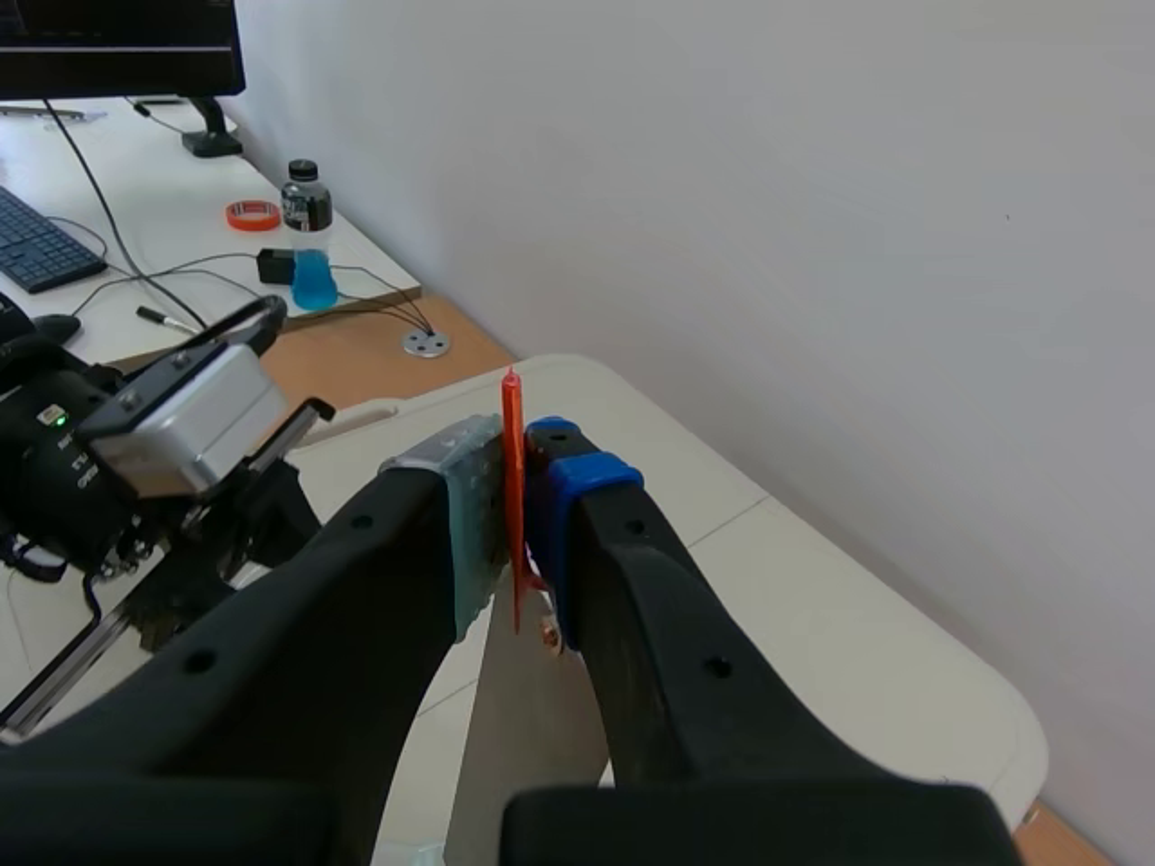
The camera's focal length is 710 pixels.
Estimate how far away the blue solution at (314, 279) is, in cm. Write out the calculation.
Real size ≈ 9.1 cm
Edges: (314, 249), (314, 309)
Size in the image = 309 - 249 = 60 px
Depth = focal length * real size / size in the image = 710 * 9.1 / 60 = 107.7 cm
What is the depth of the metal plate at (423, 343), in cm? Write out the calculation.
Real size ≈ 7.2 cm
Edges: (402, 342), (449, 347)
Size in the image = sqrt((449 - 402)^2 + (347 - 342)^2) = 47 px
Depth = focal length * real size / size in the image = 710 * 7.2 / 47 = 108.8 cm
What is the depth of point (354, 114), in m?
1.222
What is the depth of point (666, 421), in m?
0.690
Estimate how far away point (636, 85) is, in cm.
76.2
